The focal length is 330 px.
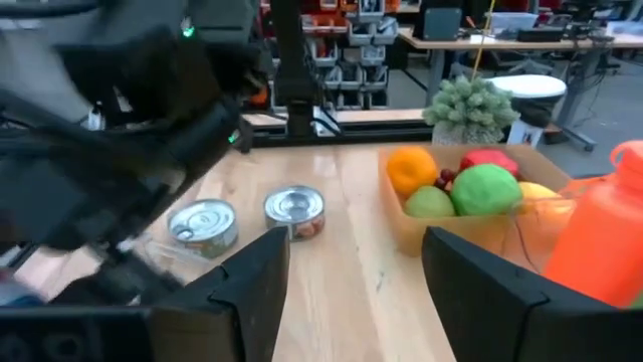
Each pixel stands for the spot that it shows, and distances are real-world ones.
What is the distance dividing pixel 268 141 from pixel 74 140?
507 mm

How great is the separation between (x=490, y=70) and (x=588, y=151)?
1625mm

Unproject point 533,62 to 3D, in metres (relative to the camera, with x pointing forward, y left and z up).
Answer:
(3.764, -2.461, 1.407)

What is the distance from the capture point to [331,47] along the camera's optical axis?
212.0 centimetres

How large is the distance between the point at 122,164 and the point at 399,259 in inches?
12.68

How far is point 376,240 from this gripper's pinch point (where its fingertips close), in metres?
0.333

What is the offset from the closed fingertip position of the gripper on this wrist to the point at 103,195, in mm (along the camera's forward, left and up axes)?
(43, 114, 13)

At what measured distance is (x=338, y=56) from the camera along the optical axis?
2.146 m

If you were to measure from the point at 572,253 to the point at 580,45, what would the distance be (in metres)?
2.421

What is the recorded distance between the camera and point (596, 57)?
225.0cm

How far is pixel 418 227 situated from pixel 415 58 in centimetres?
377.0

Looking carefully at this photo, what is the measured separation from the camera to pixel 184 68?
177 mm

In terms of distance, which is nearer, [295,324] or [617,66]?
[295,324]

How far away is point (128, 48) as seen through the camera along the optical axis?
0.150 meters

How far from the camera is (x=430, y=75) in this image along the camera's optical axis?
249.7 centimetres

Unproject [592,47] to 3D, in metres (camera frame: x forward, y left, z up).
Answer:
(2.061, -1.719, 0.867)

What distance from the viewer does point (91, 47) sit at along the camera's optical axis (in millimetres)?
146

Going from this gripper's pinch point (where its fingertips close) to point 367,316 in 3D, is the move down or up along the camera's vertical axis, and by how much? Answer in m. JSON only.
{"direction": "down", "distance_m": 0.118}

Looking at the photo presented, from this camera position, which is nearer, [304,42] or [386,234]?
[386,234]

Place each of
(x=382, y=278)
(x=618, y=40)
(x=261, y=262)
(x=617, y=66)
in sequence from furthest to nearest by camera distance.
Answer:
(x=617, y=66)
(x=618, y=40)
(x=382, y=278)
(x=261, y=262)

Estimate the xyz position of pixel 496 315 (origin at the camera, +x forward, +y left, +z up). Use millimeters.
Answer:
(67, -36, -27)

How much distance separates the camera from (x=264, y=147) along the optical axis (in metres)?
0.662

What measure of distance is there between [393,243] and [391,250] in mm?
14

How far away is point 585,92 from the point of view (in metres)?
2.416

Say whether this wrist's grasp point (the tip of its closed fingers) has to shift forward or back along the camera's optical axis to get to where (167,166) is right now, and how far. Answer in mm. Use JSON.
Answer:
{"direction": "forward", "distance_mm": 90}

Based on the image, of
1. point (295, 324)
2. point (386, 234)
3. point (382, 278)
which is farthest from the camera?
point (386, 234)

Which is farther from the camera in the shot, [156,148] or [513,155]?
[513,155]
